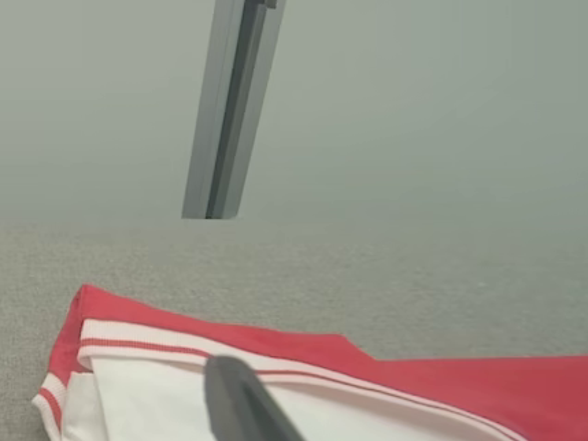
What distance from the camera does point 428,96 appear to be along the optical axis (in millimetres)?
829

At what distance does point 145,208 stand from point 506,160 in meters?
0.423

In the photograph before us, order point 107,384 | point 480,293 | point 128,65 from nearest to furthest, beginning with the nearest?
point 107,384, point 480,293, point 128,65

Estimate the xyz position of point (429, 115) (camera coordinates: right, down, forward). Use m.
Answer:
(0.139, -0.110, 0.840)

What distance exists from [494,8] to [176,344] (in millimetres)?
668

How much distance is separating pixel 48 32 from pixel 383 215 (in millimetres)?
443

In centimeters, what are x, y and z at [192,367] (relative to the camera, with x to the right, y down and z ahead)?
(-3.4, 5.1, 23.4)

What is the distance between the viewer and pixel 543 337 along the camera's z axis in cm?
37.6

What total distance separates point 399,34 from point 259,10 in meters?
0.150

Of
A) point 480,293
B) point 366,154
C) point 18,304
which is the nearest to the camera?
point 18,304

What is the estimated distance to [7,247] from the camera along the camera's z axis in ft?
1.211

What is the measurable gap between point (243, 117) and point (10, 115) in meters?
0.249

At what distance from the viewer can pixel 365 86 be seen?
0.797 metres

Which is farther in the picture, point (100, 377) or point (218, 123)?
point (218, 123)

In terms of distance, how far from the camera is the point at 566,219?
3.195 ft

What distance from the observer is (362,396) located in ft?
0.797

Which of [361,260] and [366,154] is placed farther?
[366,154]

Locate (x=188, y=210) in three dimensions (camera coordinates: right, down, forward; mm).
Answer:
(-116, -13, 776)

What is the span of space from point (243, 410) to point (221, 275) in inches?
11.29

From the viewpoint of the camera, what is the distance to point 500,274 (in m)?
0.448

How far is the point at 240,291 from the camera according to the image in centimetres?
35.8

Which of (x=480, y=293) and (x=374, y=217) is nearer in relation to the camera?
(x=480, y=293)

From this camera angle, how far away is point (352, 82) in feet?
2.588
